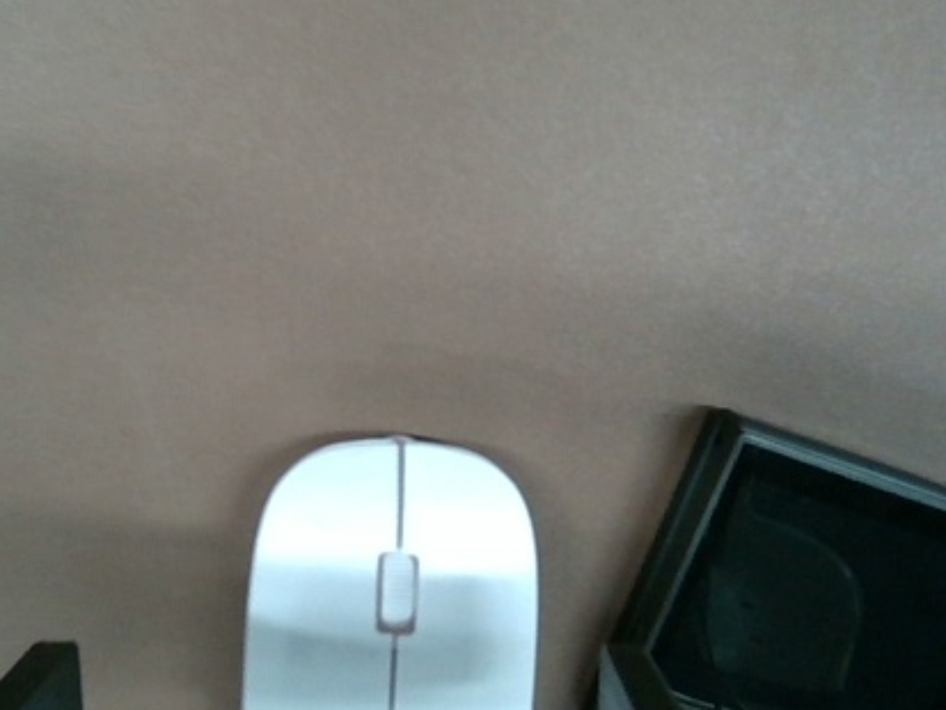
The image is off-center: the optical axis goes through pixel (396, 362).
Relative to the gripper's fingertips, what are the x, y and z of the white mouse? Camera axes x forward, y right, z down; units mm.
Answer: (0, 9, -7)
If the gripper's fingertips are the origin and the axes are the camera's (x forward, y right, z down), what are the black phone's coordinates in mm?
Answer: (17, 99, -12)
